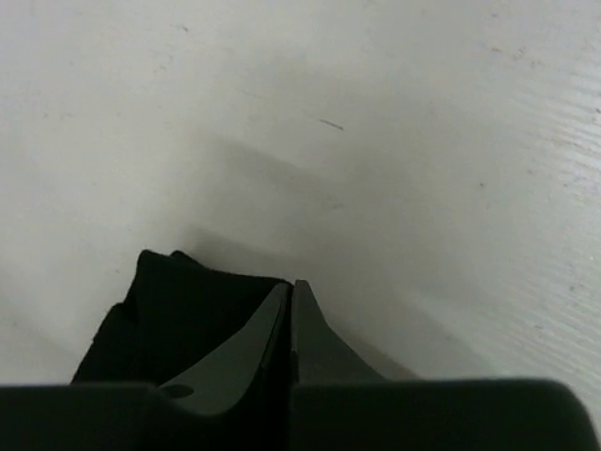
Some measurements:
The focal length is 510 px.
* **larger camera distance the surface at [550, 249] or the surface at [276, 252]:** The surface at [276, 252]
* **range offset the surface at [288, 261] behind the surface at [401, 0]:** 2.9 cm
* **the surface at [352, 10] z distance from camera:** 18.0 cm
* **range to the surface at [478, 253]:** 17.2 cm
